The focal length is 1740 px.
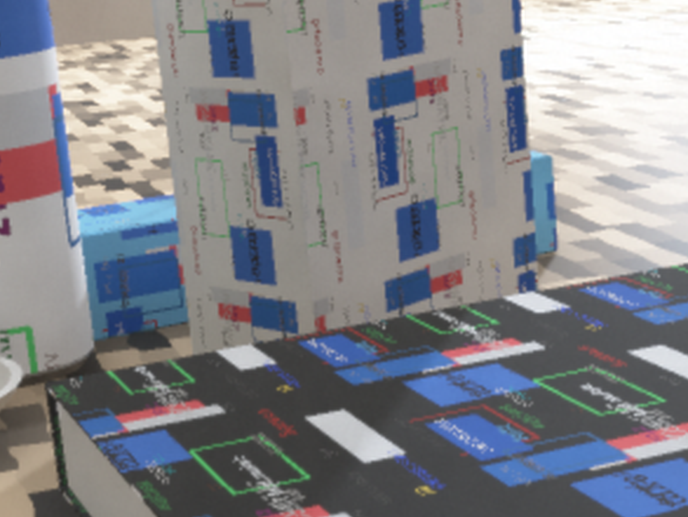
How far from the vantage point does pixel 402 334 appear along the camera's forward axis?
1.439 feet

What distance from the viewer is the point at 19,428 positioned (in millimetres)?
484

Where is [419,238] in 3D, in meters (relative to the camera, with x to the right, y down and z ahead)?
(0.022, -0.006, 0.515)

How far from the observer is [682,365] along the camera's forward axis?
391 mm

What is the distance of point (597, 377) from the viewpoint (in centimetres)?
38.8

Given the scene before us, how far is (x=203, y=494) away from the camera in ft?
1.105

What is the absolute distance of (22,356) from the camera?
51.9 cm

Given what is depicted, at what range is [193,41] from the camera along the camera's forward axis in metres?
0.497

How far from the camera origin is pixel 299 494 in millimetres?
332

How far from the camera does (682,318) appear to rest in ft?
1.411
